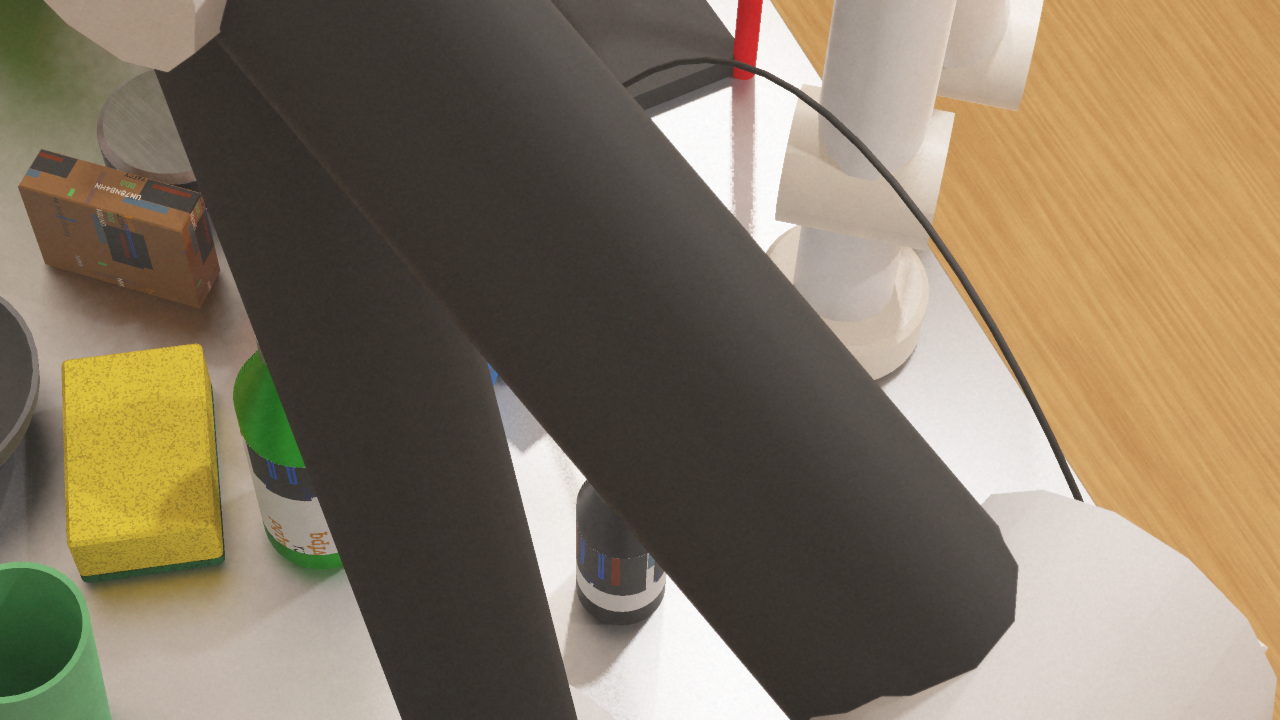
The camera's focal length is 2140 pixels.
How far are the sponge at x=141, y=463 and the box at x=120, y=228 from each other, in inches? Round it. 5 inches
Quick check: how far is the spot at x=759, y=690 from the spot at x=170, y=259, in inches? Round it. 15 inches
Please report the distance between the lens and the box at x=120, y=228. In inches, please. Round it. 44 inches
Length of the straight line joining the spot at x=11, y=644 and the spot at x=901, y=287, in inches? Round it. 19 inches
